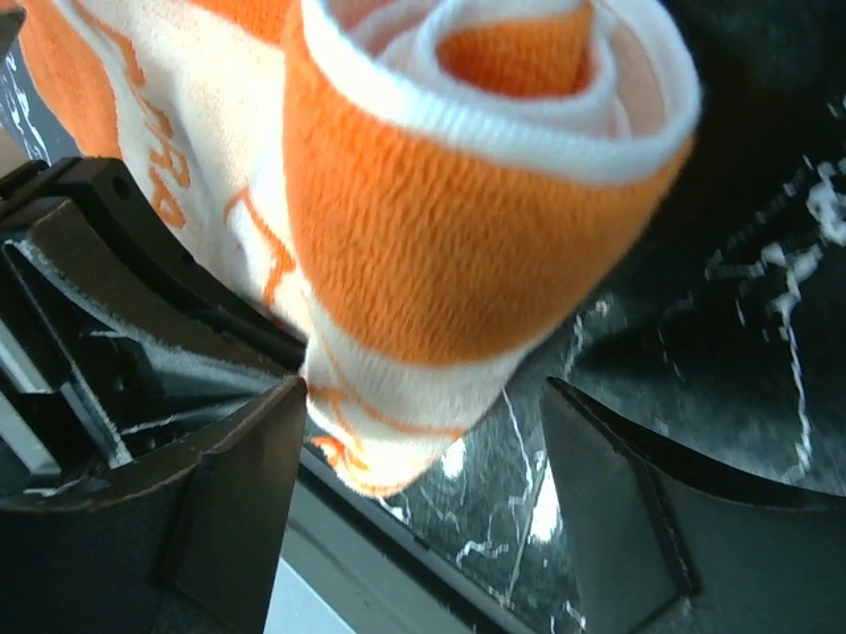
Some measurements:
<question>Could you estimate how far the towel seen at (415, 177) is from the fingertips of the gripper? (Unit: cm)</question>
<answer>8.1 centimeters, roughly.</answer>
